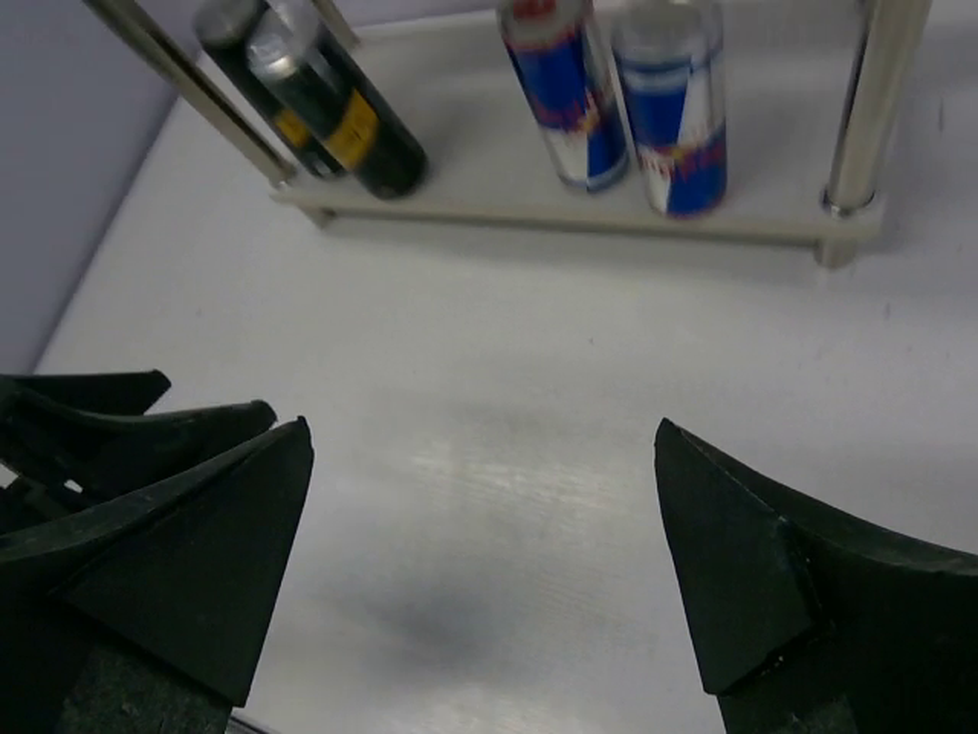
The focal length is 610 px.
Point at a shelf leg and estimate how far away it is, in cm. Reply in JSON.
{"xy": [181, 69], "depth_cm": 43.8}
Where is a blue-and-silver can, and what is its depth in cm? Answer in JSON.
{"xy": [667, 42], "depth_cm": 27.5}
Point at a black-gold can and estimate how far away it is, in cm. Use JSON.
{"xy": [297, 57], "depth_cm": 37.1}
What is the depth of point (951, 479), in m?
0.336
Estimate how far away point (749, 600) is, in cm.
9.1
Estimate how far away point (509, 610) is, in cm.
39.6
